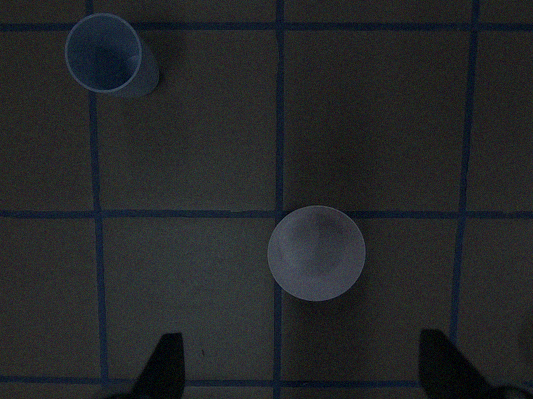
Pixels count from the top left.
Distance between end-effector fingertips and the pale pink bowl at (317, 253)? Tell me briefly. roughly 0.36 m
